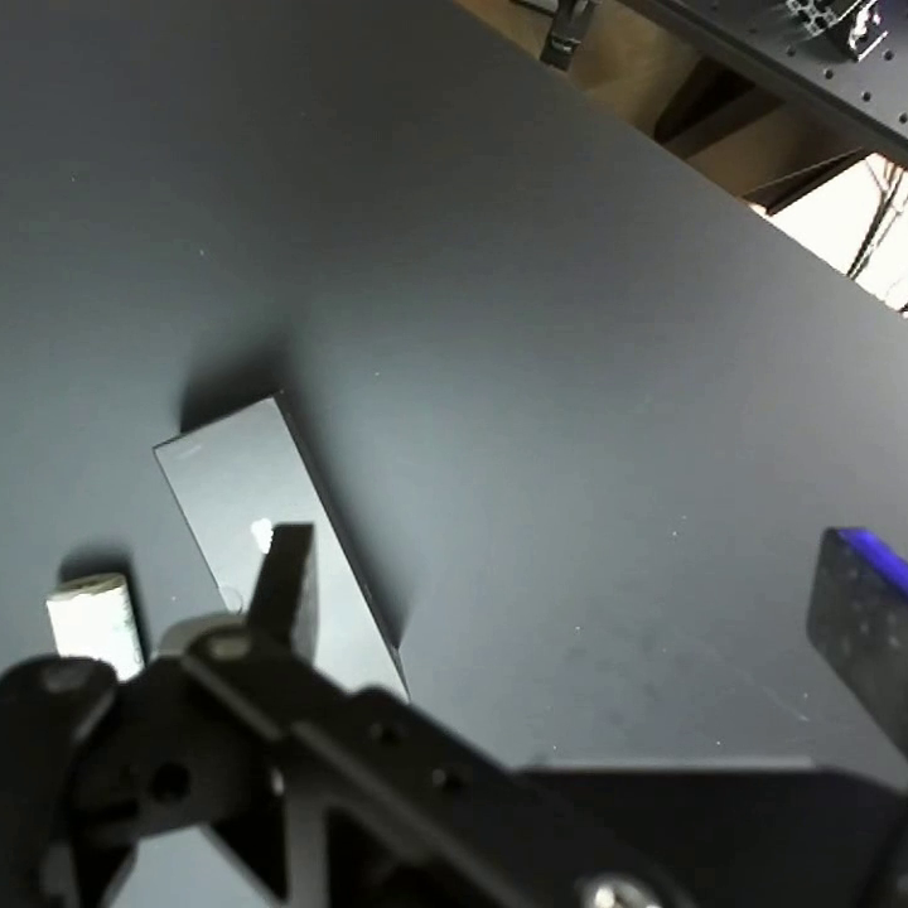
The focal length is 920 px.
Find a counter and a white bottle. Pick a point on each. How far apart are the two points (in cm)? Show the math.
Counter: pixel (594, 377), depth ≈ 64.0 cm
White bottle: pixel (95, 621), depth ≈ 58.4 cm
Difference across the image ≈ 36.3 cm
Depth difference = 64.0 − 58.4 = 5.6 cm
Distance = √(difference across the image² + depth difference²) = √(36.3² + 5.6²) = 36.7 cm
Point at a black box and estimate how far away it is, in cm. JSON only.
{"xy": [247, 479], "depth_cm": 52.9}
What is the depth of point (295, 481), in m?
0.53
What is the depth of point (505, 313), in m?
0.63
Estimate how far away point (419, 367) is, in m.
0.63
